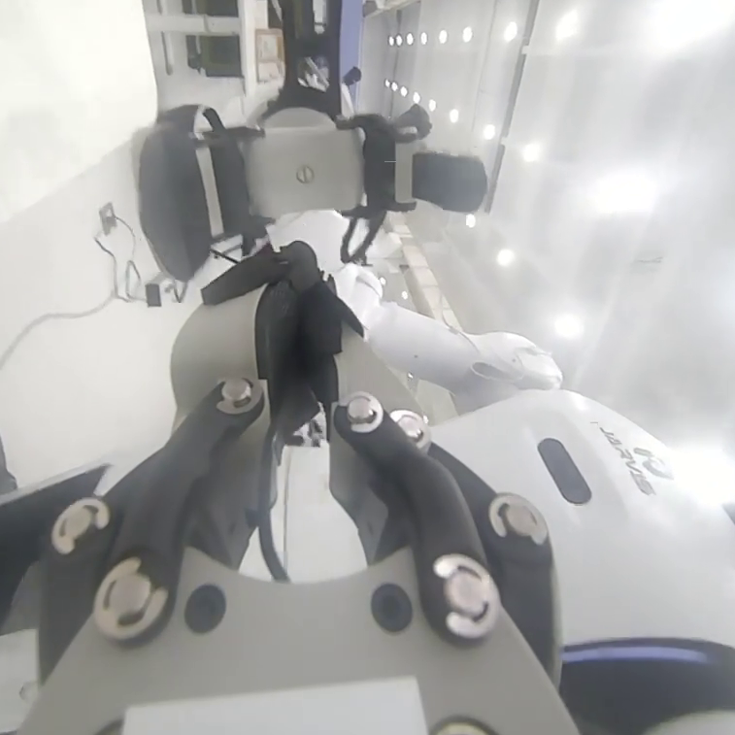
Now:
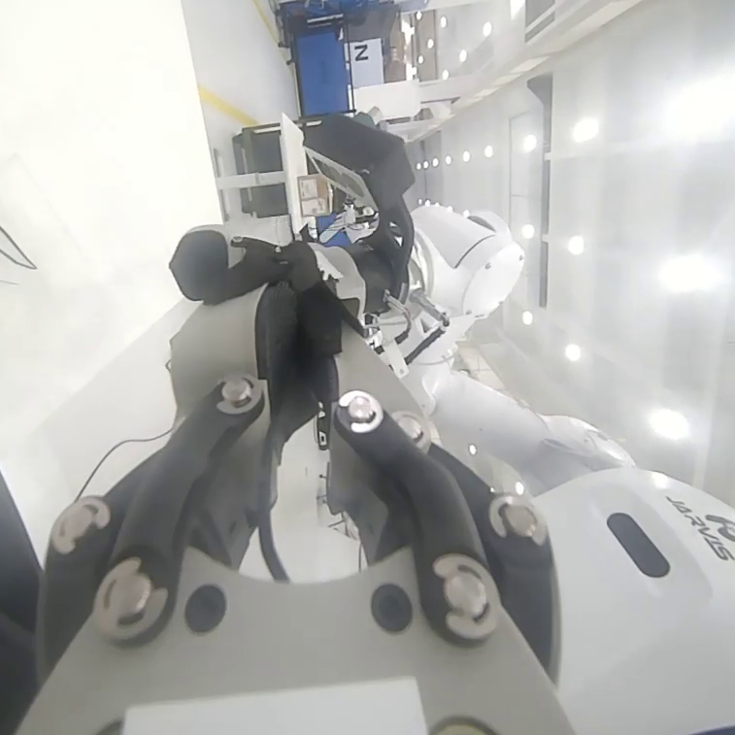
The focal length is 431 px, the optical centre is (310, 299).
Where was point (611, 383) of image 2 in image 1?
[530, 289]
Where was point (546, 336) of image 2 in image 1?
[484, 239]
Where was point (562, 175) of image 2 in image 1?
[534, 74]
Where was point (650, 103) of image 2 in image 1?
[639, 2]
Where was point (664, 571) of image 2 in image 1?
[585, 498]
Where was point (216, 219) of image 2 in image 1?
[141, 63]
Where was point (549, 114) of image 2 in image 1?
out of view
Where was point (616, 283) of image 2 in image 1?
[557, 195]
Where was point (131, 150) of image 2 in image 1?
out of view
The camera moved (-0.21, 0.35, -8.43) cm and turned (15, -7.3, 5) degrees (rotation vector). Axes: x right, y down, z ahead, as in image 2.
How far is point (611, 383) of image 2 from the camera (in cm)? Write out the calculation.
In image 1: (530, 289)
Lens distortion: small
Without the rotation = (530, 289) rotated by (-15, 7.3, -5) degrees = (614, 384)
Parallax in x = 614 - 611 = 3 px, too small to triangulate
Estimated depth: about 505.4 cm
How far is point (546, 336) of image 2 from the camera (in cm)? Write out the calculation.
In image 1: (484, 239)
Lens distortion: small
Without the rotation = (484, 239) rotated by (-15, 7.3, -5) degrees = (549, 334)
Parallax in x = 549 - 546 = 3 px, too small to triangulate
Estimated depth: about 591.5 cm
